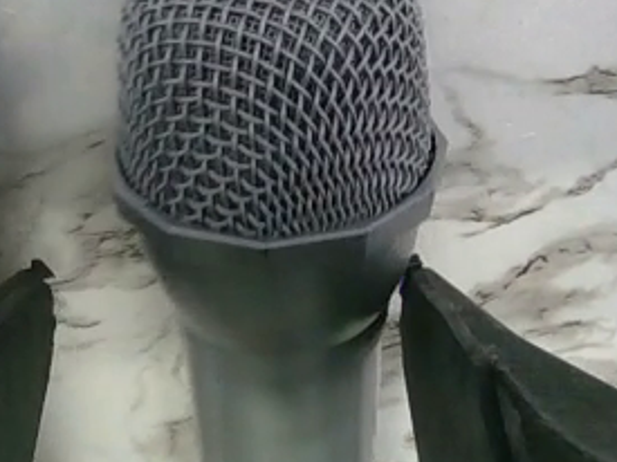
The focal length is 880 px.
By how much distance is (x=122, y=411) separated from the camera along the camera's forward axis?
193 mm

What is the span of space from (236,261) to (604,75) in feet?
0.263

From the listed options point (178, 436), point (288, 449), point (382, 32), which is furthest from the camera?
point (178, 436)

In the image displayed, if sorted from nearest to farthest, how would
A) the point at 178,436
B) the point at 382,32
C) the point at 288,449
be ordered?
the point at 382,32, the point at 288,449, the point at 178,436

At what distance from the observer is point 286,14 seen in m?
0.113

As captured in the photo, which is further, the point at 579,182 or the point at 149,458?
the point at 149,458

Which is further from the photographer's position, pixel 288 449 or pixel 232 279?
pixel 288 449

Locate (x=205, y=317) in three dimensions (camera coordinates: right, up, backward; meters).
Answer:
(-0.015, -0.013, -0.132)

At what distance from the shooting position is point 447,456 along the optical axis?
11.6 cm

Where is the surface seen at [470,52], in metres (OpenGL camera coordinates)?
(0.028, 0.031, -0.154)

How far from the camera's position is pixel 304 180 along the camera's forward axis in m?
0.118

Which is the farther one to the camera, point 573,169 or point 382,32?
point 573,169

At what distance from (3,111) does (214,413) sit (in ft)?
0.210

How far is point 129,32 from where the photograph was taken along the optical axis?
0.397 feet

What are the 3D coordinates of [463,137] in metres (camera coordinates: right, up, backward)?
(0.028, 0.017, -0.163)

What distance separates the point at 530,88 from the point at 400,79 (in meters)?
0.047

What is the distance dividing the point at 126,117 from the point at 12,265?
61 mm

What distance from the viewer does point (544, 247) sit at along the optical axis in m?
0.179

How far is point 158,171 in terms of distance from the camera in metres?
0.120

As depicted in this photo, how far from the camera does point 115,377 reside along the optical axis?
188mm

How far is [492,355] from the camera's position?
0.104m

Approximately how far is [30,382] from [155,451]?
0.238 feet

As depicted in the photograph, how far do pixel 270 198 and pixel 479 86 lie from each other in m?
0.057
